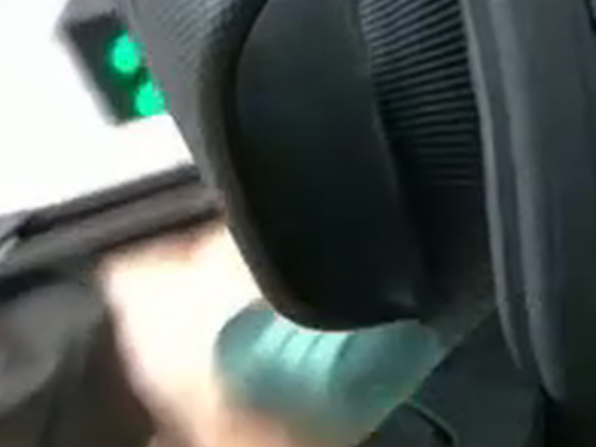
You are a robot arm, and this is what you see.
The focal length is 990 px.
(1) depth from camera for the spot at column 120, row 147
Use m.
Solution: Approx. 0.904 m.
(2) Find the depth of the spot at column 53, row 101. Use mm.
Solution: Approx. 3129 mm.
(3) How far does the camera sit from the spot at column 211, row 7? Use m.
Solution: Approx. 0.093 m.
